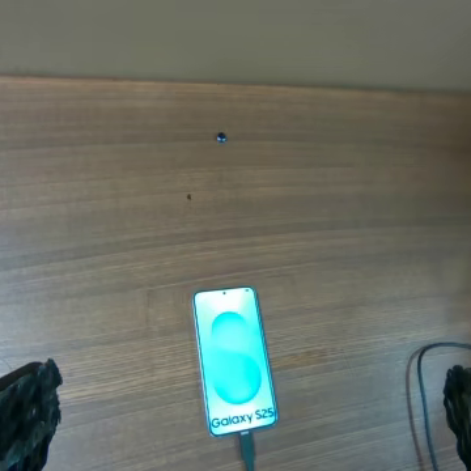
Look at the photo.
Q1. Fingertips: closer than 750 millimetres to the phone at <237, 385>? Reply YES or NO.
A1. YES

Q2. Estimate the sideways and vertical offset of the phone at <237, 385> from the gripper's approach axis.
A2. 23 millimetres left and 253 millimetres down

